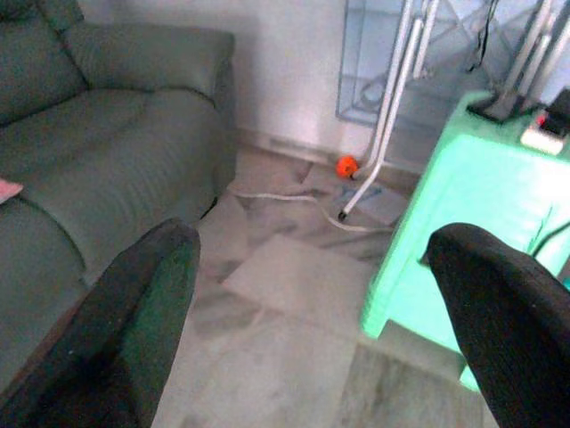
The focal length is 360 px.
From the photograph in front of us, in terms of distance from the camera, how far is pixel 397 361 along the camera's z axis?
2.787 feet

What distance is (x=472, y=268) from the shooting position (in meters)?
0.080

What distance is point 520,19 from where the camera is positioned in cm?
87.9

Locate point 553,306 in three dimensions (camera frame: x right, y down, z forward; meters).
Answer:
(0.045, 0.017, 0.061)

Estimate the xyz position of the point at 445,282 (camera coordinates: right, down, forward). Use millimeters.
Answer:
(41, 19, 93)

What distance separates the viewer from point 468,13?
3.001 feet

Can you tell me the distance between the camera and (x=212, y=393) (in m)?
0.799

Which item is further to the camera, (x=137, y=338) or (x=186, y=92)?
(x=186, y=92)

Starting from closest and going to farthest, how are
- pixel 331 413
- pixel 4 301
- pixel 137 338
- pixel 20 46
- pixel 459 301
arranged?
pixel 137 338 → pixel 459 301 → pixel 4 301 → pixel 331 413 → pixel 20 46

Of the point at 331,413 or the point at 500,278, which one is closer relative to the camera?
the point at 500,278

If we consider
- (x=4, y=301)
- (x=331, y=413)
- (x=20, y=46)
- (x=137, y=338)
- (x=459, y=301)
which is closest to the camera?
(x=137, y=338)

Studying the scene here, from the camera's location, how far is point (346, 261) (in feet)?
3.520

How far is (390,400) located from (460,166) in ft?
1.741

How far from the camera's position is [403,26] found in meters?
0.951

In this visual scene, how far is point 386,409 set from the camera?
77.2 cm

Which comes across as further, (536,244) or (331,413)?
(331,413)

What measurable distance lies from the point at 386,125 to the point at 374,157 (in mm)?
126

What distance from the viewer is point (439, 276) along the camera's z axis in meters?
0.097

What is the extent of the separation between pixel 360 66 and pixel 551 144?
0.699 meters

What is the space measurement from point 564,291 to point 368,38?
3.728 feet

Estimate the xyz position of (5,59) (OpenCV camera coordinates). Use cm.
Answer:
(-71.2, -37.9, 91.0)

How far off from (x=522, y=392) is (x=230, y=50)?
1.097 metres
